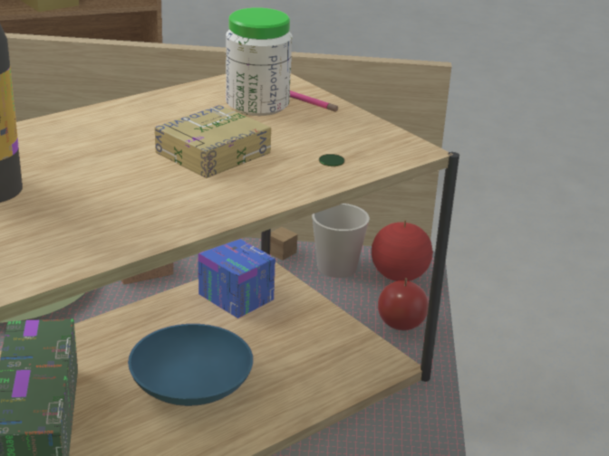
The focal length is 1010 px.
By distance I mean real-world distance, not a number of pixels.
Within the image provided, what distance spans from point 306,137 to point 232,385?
0.27 m

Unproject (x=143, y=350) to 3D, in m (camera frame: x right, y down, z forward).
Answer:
(-0.176, 0.135, 1.113)

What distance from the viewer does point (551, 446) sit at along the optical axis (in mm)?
2005

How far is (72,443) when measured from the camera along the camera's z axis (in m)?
1.01

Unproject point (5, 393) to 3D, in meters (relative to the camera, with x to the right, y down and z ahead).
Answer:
(-0.285, 0.158, 0.968)

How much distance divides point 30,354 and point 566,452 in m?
1.29

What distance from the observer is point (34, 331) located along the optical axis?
105.7cm

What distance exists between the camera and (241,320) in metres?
1.21

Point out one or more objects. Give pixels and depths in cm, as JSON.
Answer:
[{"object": "coin", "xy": [332, 160], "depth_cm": 98.3}, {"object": "box", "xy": [236, 277], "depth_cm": 118.6}, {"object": "jar", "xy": [258, 61], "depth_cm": 103.9}]

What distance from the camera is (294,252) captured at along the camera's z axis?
137.7 centimetres

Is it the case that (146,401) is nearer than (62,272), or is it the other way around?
(62,272)

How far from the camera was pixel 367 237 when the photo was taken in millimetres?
1757

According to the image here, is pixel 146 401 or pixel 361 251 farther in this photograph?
pixel 361 251

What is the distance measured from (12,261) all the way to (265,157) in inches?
11.17

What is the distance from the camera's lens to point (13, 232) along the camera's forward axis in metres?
0.84

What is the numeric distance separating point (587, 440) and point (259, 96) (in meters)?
1.28

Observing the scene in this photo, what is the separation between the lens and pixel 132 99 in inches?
43.32
